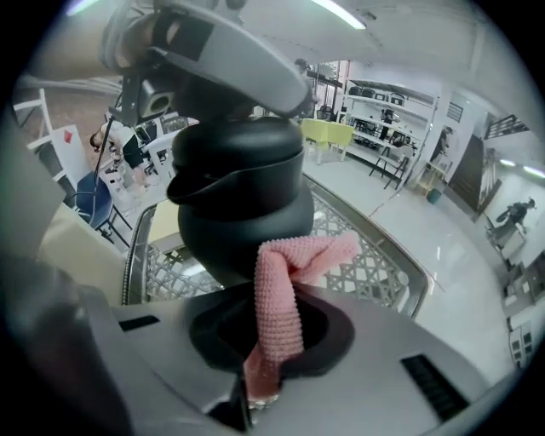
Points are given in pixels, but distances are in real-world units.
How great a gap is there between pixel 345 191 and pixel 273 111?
72.85 inches

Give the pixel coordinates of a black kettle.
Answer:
[243,192]

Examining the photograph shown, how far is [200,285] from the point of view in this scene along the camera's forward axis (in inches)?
8.26

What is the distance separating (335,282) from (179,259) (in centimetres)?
33.2

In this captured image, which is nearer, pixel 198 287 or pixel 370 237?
pixel 198 287

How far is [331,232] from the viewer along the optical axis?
12.05 inches

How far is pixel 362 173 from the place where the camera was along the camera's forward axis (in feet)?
6.980

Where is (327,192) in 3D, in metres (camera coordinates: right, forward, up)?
(0.177, 0.417, 0.088)

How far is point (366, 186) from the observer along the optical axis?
1788 mm

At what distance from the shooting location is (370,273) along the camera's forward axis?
0.224 meters

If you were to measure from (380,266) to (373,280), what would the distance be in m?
0.043

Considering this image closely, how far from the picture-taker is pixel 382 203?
4.821ft

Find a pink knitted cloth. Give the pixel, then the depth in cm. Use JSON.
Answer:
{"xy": [286, 289], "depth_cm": 7.5}

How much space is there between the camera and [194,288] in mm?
205

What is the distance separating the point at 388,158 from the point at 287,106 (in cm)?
270.2

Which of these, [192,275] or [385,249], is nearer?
[192,275]

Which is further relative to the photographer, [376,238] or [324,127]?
[324,127]

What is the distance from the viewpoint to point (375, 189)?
1.729 meters

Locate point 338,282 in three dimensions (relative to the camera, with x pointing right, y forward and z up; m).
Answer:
(0.121, 0.219, -0.123)
